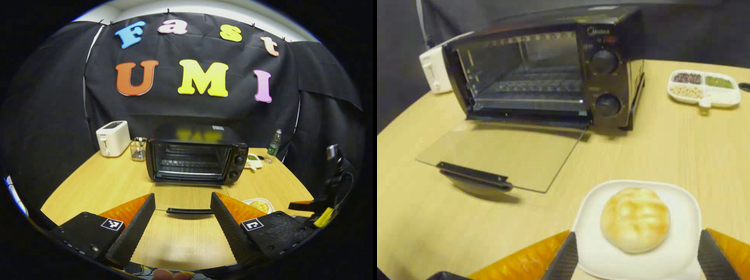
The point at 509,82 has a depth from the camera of 20.7 inches.
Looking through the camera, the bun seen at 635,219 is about 8.6 inches away.
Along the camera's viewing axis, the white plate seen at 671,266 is 7.6 inches out.
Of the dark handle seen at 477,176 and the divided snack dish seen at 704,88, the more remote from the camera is the divided snack dish.
